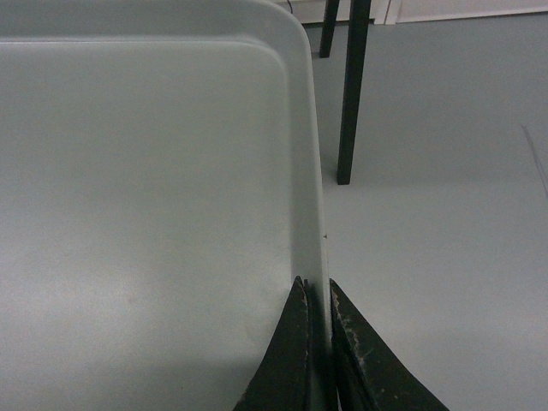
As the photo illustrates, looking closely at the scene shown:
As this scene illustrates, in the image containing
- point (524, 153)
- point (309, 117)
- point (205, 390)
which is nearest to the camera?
point (205, 390)

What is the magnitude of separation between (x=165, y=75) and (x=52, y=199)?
69 millimetres

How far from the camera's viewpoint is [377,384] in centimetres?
6.2

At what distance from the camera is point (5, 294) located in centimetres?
10.3

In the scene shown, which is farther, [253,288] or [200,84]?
[200,84]

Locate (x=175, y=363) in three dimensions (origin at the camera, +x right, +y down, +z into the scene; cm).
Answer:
(-2.9, 4.3, 9.5)

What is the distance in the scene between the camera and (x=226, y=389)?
9.2 cm

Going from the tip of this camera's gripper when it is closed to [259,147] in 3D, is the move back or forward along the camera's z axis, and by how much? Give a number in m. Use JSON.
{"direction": "forward", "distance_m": 0.031}

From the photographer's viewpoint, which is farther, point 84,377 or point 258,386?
point 84,377

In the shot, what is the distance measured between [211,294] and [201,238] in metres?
0.019

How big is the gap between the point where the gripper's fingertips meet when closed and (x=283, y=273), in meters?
0.010

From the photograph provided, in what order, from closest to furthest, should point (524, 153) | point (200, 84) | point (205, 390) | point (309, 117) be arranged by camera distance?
1. point (205, 390)
2. point (309, 117)
3. point (200, 84)
4. point (524, 153)

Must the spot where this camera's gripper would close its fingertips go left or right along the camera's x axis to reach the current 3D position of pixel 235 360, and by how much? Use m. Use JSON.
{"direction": "left", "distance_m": 0.021}

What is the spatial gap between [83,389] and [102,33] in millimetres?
145

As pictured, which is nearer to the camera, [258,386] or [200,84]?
[258,386]

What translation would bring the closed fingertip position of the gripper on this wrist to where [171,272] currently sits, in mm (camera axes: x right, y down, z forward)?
(-43, -3, 6)

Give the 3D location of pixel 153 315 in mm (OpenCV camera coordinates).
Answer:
(-37, 31, 101)

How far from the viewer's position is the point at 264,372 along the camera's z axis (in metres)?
0.073

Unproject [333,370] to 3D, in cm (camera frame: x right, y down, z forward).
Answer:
(1.2, 3.6, 7.6)

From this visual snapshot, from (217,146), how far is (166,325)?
6.7cm

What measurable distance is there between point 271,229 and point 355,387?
6.0 centimetres

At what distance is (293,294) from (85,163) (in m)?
0.093

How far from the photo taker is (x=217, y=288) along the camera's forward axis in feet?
0.344

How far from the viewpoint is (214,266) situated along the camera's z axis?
0.108 metres

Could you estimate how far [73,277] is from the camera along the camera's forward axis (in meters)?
0.105

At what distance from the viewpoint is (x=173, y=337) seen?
0.098m

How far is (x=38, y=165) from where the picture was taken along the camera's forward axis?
0.407ft
